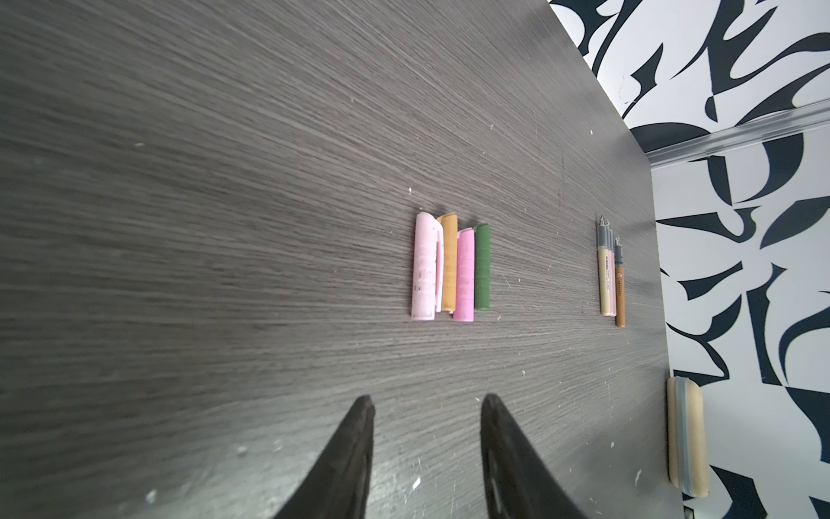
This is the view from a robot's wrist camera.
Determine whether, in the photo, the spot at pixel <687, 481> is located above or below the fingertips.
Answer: The spot at pixel <687, 481> appears below the fingertips in the photo.
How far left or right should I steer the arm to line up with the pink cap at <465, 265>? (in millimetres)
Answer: 28 mm right.
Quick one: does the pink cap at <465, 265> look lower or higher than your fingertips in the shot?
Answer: The pink cap at <465, 265> is higher in the shot.
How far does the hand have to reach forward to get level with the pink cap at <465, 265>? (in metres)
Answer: Looks like 0.103 m.
